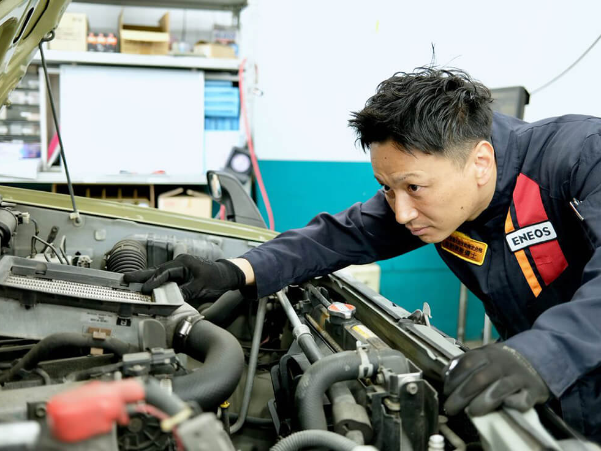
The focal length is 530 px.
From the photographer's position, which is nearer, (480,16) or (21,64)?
(21,64)

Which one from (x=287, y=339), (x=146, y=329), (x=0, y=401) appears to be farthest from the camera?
(x=287, y=339)

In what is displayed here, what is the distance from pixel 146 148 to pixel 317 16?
139 centimetres

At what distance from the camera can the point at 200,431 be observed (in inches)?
21.9

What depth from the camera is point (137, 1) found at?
3730 mm

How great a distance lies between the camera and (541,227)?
1.21 meters

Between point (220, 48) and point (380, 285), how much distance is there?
1.87 metres

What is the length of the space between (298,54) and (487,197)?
2.44 metres

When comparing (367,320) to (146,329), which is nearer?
(146,329)

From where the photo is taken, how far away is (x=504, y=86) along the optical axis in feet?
11.0

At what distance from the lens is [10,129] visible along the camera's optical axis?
3.47 m

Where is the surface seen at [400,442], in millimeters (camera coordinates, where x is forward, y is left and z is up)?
(844, -160, -346)

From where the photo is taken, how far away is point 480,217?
1291mm

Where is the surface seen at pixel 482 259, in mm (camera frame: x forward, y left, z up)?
(1306, -450, -84)

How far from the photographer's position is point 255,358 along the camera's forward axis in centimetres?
127

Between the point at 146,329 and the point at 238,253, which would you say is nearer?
the point at 146,329

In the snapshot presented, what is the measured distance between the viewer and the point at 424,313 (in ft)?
3.68

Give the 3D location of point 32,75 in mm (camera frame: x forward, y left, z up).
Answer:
(3579, 1798, 1006)

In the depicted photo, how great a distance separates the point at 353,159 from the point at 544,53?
4.33 ft

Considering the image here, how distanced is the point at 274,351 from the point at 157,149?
7.57 feet

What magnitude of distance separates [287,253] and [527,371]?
770 millimetres

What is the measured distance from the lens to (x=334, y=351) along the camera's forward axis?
114 centimetres

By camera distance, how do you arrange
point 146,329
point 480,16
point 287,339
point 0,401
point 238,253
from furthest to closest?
point 480,16 > point 238,253 > point 287,339 > point 146,329 > point 0,401
